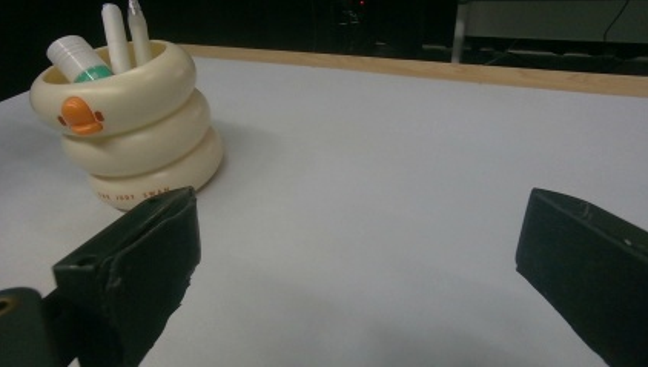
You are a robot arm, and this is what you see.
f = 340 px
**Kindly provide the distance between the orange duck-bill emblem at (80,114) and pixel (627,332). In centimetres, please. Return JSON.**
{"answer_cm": 24.0}

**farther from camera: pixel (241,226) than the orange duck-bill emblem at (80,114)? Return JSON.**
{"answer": true}

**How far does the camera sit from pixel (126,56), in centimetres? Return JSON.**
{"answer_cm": 23.6}

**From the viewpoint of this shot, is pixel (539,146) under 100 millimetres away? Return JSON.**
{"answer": false}

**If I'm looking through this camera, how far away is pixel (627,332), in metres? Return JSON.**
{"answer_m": 0.061}

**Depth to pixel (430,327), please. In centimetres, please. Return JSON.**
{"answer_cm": 16.0}

